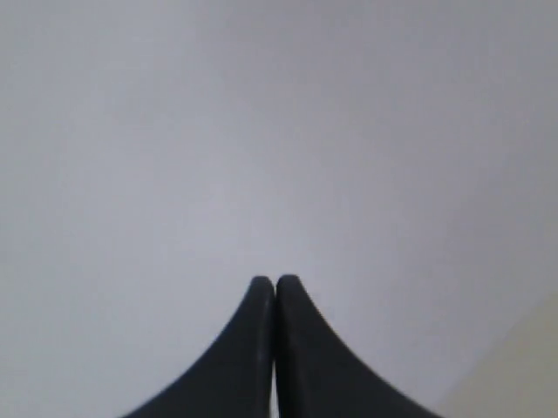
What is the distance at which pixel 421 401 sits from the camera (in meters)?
0.68

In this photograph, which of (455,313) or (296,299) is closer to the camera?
(296,299)

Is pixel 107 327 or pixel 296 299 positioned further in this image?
pixel 107 327

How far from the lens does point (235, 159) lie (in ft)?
2.06

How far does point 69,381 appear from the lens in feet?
2.16

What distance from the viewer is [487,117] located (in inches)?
24.81

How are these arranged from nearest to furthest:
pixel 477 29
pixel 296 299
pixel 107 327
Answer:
pixel 296 299 < pixel 477 29 < pixel 107 327

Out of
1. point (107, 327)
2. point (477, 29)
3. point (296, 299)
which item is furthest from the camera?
point (107, 327)

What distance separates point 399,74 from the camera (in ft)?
2.03

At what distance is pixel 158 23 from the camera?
23.24 inches

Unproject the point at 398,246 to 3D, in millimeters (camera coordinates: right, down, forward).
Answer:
(188, 94, 653)

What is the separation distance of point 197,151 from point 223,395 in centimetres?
57.2

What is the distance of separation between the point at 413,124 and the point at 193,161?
1.067 feet

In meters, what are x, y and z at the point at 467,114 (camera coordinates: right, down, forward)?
(0.280, -0.102, 0.629)

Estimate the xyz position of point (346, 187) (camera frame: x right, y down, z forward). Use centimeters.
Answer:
(10.7, 0.4, 64.1)

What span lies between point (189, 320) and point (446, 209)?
421mm

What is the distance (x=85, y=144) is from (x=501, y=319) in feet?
2.20

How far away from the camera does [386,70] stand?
616mm

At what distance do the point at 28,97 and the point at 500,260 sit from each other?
0.72 m

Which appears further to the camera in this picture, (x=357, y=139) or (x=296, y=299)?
(x=357, y=139)

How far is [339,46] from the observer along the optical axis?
60.7 centimetres

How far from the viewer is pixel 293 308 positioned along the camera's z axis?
0.10 meters

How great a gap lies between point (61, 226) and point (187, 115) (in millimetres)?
245
